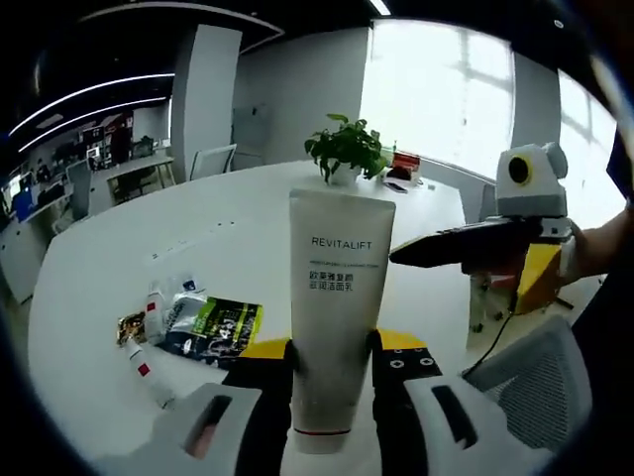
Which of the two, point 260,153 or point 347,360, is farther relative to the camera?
point 260,153

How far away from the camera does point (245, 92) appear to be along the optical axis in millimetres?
2840

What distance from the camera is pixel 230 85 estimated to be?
2156 millimetres

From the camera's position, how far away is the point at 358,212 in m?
0.101

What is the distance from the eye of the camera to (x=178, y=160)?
7.202ft

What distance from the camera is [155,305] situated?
224mm

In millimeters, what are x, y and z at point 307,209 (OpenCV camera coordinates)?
(-7, -13, 97)

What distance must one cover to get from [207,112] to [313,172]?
211.0 cm

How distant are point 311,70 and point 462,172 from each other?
2304 millimetres

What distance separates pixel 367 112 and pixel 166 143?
478.6 cm

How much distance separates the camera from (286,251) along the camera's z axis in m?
0.451

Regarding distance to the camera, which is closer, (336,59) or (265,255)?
(265,255)

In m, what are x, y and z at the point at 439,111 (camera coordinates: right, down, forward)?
(1.271, -1.356, 1.694)

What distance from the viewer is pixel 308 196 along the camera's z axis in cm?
9.7

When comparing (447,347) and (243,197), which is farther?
(243,197)

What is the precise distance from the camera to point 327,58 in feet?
6.628

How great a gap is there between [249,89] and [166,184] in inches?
82.18

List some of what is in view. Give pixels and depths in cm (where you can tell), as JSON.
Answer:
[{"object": "small tube", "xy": [147, 365]}, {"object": "white REVITALIFT tube", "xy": [338, 288], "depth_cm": 9.8}, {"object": "white table", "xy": [109, 258]}, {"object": "potted plant", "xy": [346, 149], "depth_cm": 83.5}, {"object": "mesh chair", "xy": [530, 382]}]
